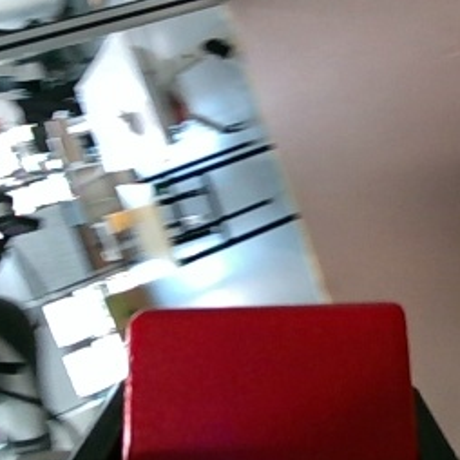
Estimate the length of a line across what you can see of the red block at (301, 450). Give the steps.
Real size ≈ 5.0 cm
Edges: (125, 450), (417, 450)
Size in pixels = 417 - 125 = 292 px
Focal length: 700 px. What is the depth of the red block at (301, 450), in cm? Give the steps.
Distance = focal length · real size / size in pixels = 700 · 5.0 / 292 = 12.0 cm
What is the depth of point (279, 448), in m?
0.120
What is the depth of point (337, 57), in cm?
110.8
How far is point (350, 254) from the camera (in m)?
1.331
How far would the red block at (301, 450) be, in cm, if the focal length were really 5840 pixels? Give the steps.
Distance = focal length · real size / size in pixels = 5840 · 5.0 / 292 = 100.0 cm
